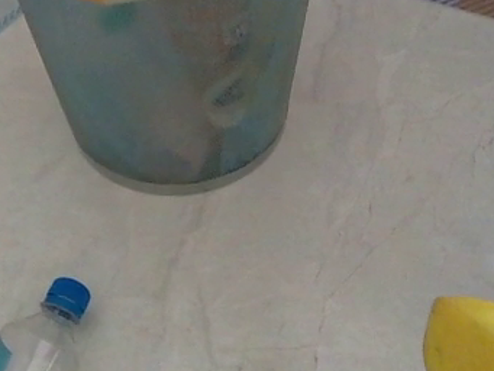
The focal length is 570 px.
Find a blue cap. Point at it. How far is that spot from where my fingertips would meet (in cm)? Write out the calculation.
Where the fingertips would meet: pixel (189, 328), depth ≈ 9.3 cm
Blue cap: pixel (67, 297), depth ≈ 40.5 cm
Forward = object depth − fingertip depth = 40.5 − 9.3 = 31.2 cm
Right of the fingertips ≈ -8.4 cm
Down from the fingertips ≈ 9.6 cm
Straight-line distance = √(forward² + right² + down²) = √(31.2² + (-8.4)² + 9.6²) = 33.7 cm
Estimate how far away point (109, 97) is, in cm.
41.3
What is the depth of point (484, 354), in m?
0.077
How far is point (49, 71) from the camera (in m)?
0.438
